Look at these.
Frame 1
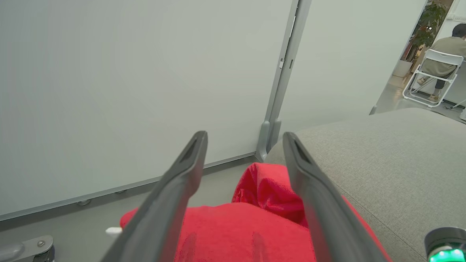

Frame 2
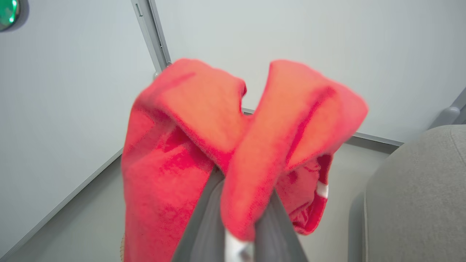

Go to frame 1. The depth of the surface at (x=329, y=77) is eighty-seven centimetres.
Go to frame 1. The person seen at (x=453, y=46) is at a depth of two hundred twenty-one centimetres.
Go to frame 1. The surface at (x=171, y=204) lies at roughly seven centimetres from the camera.
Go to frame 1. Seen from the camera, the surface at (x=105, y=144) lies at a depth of fifty-four centimetres.
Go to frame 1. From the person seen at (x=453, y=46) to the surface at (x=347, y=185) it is three hundred forty centimetres.
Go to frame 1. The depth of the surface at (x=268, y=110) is eighty centimetres.
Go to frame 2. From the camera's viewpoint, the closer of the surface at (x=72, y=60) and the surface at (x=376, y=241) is the surface at (x=376, y=241).
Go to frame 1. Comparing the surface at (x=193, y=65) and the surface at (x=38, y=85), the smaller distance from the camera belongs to the surface at (x=38, y=85).
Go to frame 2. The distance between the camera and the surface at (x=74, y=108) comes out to forty-six centimetres.
